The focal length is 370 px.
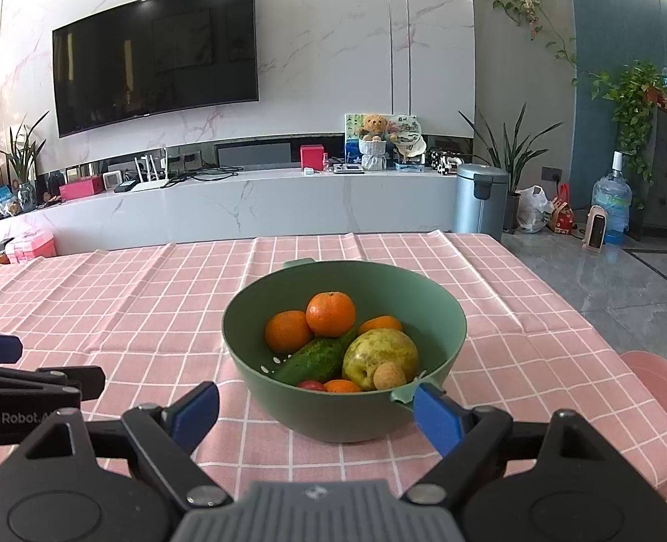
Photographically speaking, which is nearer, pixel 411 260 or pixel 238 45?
pixel 411 260

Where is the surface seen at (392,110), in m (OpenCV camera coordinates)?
(0.320, -0.870, 1.879)

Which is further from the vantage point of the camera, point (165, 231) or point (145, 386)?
point (165, 231)

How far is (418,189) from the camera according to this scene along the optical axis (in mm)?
1818

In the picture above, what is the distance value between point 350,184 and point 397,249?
1.226m

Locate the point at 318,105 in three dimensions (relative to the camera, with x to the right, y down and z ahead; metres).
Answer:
(-0.073, -0.878, 1.839)

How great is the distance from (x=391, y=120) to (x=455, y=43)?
2.043ft

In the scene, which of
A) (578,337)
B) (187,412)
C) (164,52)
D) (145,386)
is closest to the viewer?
(187,412)

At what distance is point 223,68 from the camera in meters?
1.621

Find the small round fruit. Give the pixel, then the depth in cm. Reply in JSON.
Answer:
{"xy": [390, 376], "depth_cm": 25.2}

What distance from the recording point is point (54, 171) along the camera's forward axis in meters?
1.808

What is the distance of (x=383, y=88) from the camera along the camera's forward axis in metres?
1.828

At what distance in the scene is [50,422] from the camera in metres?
0.065

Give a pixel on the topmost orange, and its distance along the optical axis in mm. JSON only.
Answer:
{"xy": [330, 313], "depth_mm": 311}

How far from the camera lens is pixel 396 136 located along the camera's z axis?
1.829m

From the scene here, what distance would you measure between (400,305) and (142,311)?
1.089 ft

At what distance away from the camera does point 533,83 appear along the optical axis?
6.018 feet

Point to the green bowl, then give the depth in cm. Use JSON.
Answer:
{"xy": [444, 322], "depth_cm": 31.7}

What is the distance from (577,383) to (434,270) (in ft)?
0.929

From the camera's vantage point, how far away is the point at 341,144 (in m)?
1.971
